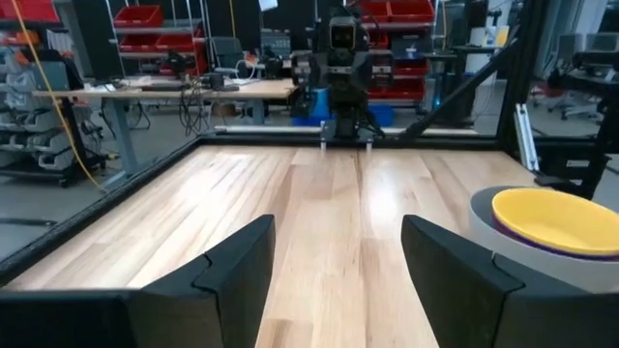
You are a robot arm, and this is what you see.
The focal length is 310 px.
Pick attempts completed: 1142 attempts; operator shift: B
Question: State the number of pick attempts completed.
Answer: 1142 pick attempts have been completed.

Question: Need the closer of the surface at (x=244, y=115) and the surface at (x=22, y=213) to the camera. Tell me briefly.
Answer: The surface at (x=22, y=213), I think.

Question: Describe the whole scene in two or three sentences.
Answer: A light wooden tabletop with a dark frame stretches out in front of a pair of black gripper fingers, with some round dishware at the right edge. Behind it, a dark robotic device stands at the far side of the table. The background is a workshop or lab with desks, shelves of red bins and assorted equipment.

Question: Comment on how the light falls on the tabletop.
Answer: The tabletop is brightly lit, with soft, pale reflections on its surface.

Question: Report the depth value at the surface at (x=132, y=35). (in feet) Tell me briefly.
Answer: Looks like 13.2 ft.

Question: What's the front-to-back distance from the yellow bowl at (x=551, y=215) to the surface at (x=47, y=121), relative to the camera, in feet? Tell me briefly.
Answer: The surface at (x=47, y=121) is 7.1 ft farther back.

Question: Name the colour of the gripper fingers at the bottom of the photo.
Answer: Black

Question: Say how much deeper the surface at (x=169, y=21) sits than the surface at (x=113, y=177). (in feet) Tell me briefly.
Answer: Approximately 4.5 ft.

